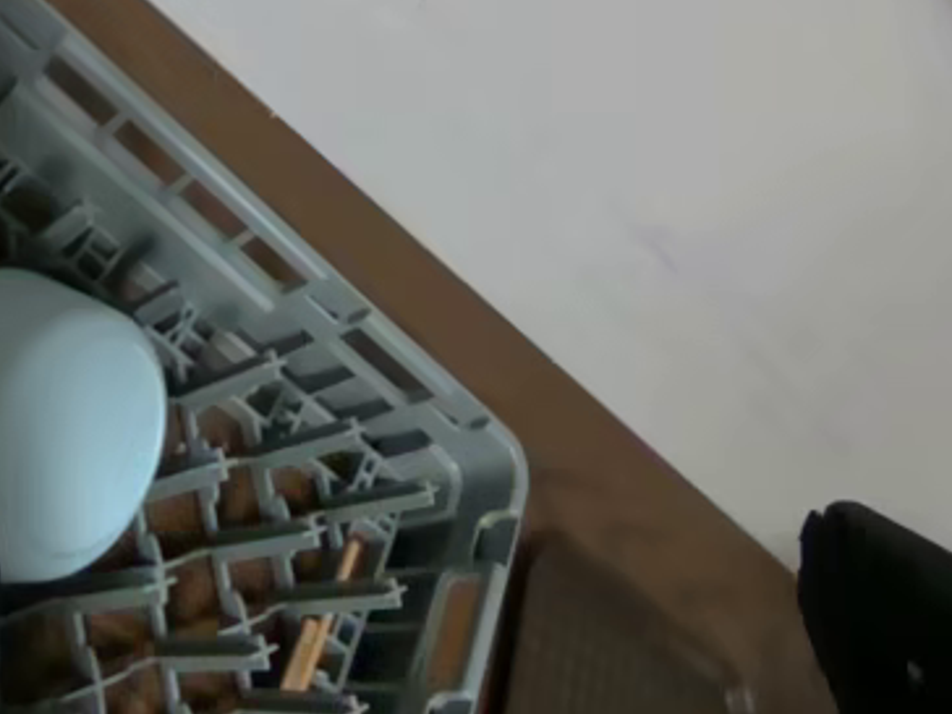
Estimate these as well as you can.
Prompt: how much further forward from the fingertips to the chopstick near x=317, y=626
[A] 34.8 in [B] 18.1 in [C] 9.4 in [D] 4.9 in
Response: [C] 9.4 in

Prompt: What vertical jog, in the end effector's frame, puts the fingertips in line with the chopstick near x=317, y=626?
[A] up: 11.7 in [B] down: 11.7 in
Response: [B] down: 11.7 in

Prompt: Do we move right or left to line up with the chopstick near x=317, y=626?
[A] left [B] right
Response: [A] left

